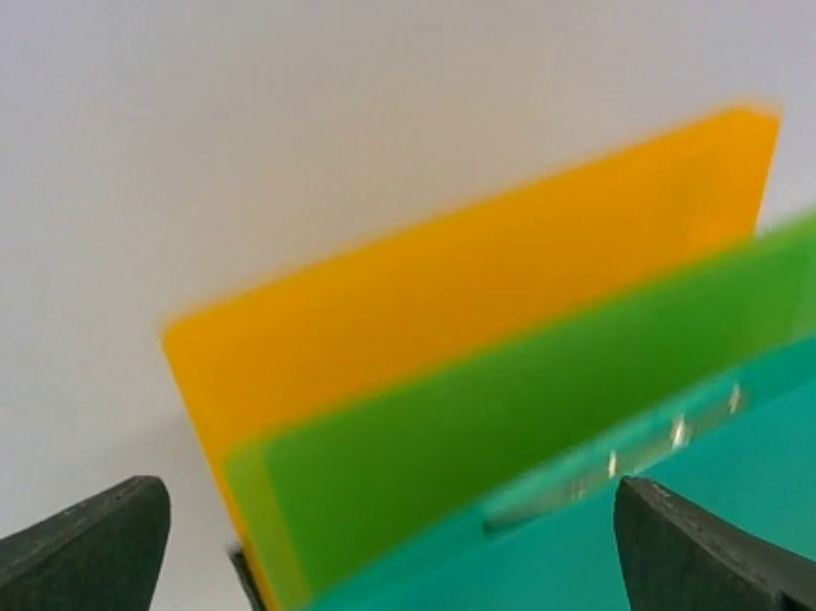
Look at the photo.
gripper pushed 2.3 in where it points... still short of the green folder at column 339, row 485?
No.
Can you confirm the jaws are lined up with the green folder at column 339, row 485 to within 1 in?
No.
